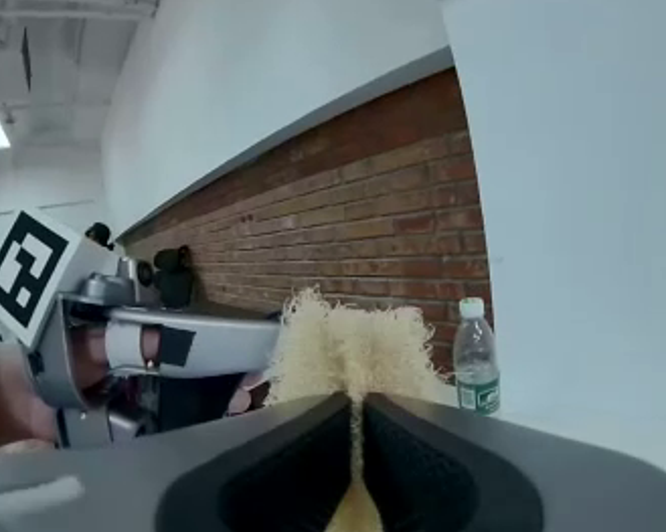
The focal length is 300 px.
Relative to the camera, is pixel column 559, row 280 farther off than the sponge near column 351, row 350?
Yes.
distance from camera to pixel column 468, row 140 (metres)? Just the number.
0.608
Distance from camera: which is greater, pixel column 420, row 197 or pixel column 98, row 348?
pixel column 420, row 197
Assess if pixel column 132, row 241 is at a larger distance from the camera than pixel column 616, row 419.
Yes.
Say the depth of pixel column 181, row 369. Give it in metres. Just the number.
0.144
